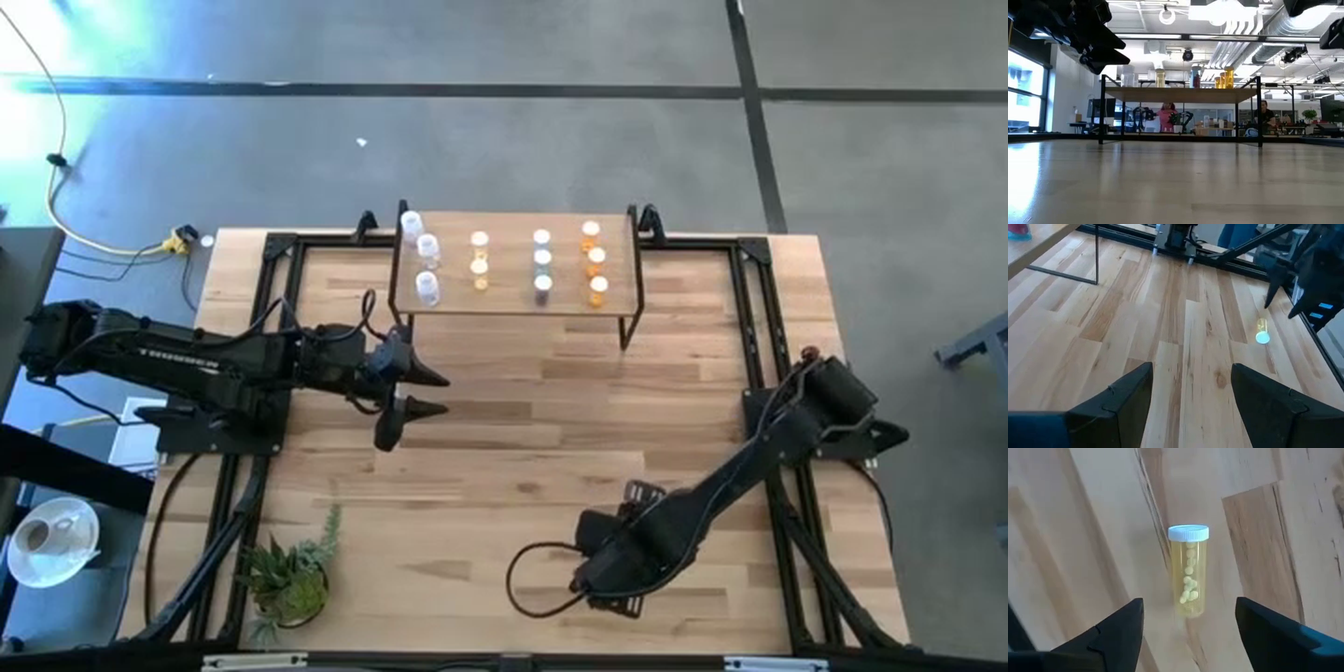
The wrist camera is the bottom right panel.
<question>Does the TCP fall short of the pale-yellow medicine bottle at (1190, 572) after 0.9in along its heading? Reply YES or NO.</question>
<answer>YES</answer>
